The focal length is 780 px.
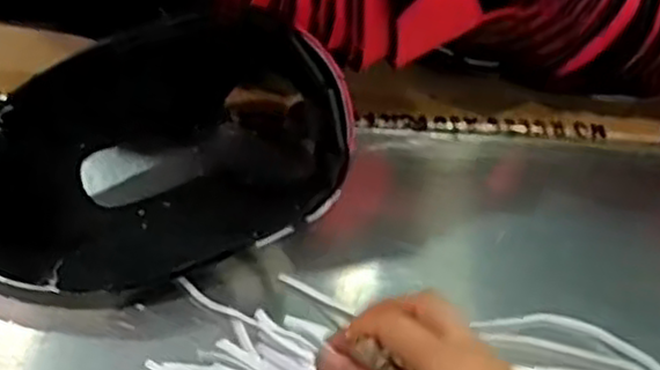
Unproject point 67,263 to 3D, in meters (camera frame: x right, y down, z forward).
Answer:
(-0.159, 0.048, 0.451)

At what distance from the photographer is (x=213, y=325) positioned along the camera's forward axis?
18.29 inches

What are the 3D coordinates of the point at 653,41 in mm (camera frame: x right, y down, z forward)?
(221, -101, 631)

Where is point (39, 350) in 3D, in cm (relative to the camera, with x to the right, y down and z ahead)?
(-16.8, 9.8, 42.7)

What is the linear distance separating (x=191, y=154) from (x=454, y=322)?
24.0cm

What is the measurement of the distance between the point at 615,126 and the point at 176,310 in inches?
15.20

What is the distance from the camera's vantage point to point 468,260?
536mm

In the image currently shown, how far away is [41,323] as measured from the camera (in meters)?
0.436

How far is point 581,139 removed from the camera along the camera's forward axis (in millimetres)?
656

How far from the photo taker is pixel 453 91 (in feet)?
2.140

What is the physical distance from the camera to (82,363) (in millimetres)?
428

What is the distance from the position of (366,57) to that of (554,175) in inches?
9.48

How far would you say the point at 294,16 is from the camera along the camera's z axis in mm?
535

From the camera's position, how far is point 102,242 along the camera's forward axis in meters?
0.468

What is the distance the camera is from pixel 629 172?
694 millimetres
